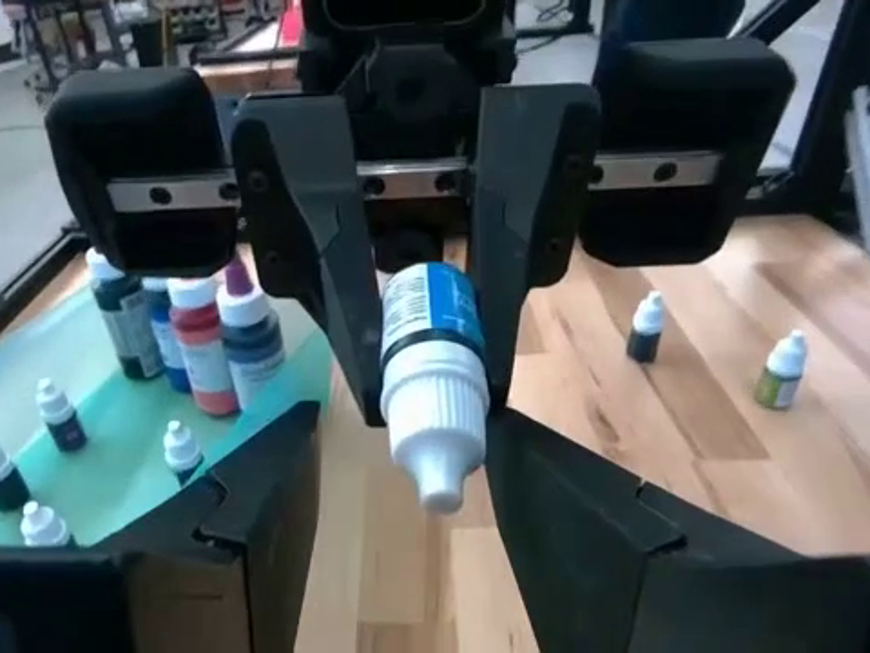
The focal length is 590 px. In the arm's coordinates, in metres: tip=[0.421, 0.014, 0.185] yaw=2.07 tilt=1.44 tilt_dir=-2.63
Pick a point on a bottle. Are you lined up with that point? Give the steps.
Bottle: at (435, 392)
Going straight down, the gripper lands at: (415, 434)
Error right in the image ≈ 0.003 m
Error up in the image ≈ -0.016 m (measured in the arm's xy plane; from this camera angle, the point appears above the landing spot)
Image right, in the arm's axes = (cos(yaw), sin(yaw)) = (cos(2.07), sin(2.07)) = (-0.479, 0.878)
Image up, in the arm's axes = (-sin(yaw), cos(yaw)) = (-0.878, -0.479)
Move = error right * image right + error up * image up = 0.003 * (-0.479, 0.878) + (-0.016) * (-0.878, -0.479) = (0.013, 0.010) m
New position = tip + move = (0.421, 0.014) + (0.013, 0.010) = (0.434, 0.024) m
Distance to move = sqrt(0.013^2 + 0.010^2) = 0.016 m
Lined up (within 0.02 m)? 0.016 < 0.02, so yes
